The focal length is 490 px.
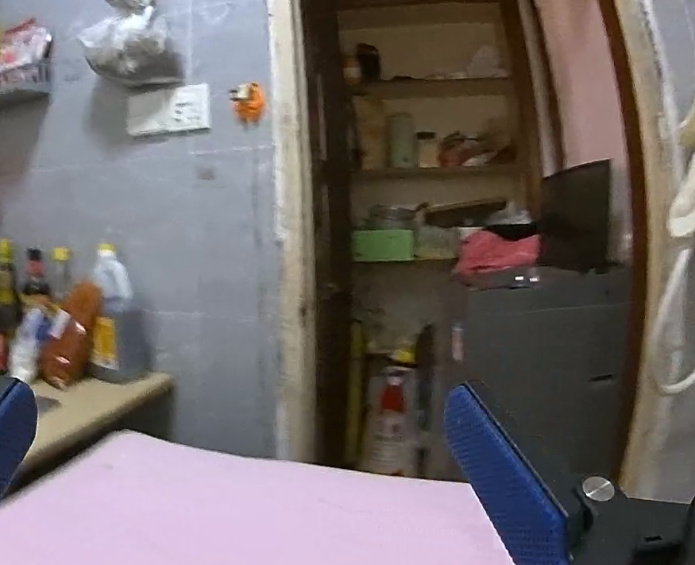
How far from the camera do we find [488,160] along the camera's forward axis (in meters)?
2.038

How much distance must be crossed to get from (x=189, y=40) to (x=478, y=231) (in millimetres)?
1379

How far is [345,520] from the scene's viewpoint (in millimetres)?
422

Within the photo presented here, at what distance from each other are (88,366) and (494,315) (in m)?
0.926

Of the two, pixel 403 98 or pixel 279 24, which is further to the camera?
pixel 403 98

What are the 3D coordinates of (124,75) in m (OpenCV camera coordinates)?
(-0.400, -0.382, 0.774)

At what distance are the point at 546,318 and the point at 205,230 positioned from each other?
859mm

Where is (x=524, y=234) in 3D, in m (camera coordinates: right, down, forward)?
(0.710, -0.175, 1.846)

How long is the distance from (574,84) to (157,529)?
69.03 inches

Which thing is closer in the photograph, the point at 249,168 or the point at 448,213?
the point at 249,168

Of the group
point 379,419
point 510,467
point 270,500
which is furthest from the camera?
point 379,419

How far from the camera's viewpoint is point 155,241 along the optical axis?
0.867 meters

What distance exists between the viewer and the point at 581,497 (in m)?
0.078

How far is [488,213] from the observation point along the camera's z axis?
202.4cm

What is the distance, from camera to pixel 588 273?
1219mm

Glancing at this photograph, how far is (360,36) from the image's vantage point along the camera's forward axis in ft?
6.771

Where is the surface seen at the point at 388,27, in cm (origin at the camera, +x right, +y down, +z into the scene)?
(24.1, -116.1, 205.2)

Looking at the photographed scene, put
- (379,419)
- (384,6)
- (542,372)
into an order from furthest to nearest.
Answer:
1. (384,6)
2. (379,419)
3. (542,372)

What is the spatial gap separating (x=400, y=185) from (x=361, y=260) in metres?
0.387

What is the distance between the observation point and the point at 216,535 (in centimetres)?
38.4

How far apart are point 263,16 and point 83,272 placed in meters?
0.627

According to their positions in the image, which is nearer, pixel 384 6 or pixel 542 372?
pixel 542 372

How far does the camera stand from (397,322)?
2.146 m
